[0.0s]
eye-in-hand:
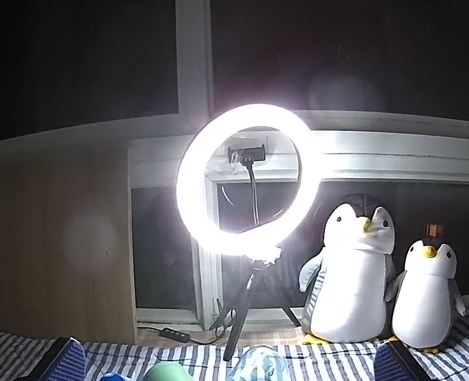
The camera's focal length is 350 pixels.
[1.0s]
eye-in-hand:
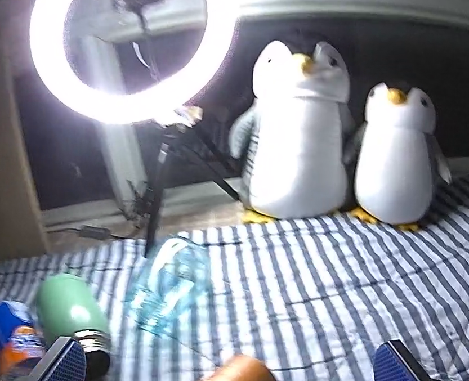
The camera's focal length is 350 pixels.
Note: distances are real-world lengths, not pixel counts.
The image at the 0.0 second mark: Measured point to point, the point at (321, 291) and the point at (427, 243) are 242 mm apart.
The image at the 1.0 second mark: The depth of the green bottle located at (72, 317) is 318 mm.
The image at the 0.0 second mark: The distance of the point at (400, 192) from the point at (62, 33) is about 899 mm.
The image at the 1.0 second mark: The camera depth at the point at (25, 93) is 570 mm.
